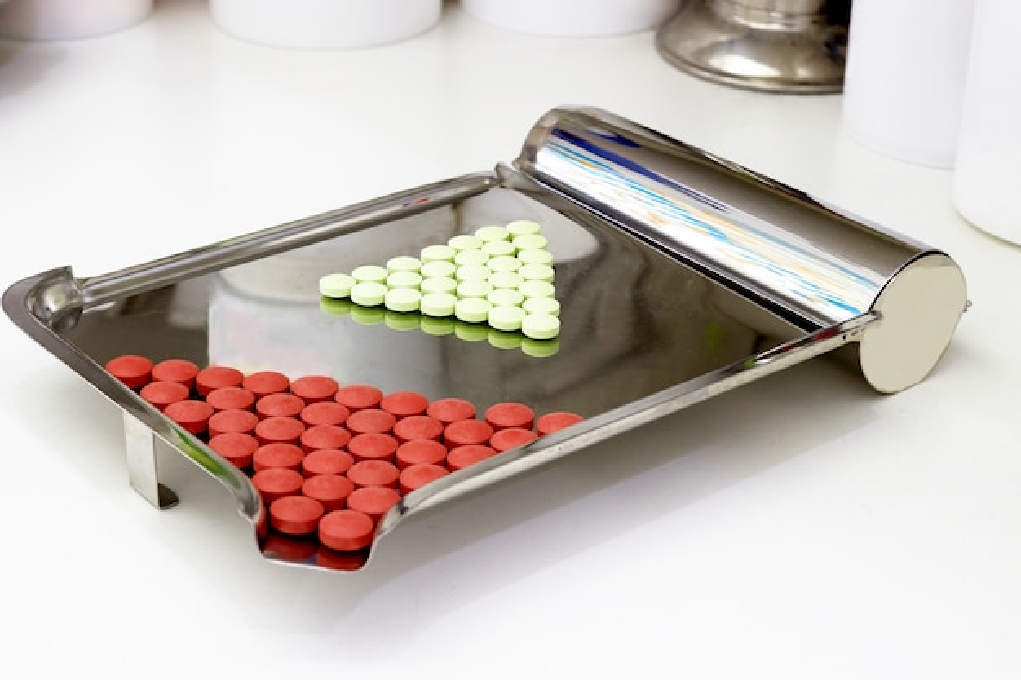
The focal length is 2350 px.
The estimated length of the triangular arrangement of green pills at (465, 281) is 5.6 cm.
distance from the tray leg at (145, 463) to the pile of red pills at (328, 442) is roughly 4.1 cm
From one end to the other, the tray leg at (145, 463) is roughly 2.3 cm.
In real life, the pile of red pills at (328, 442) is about 10.2 cm long.
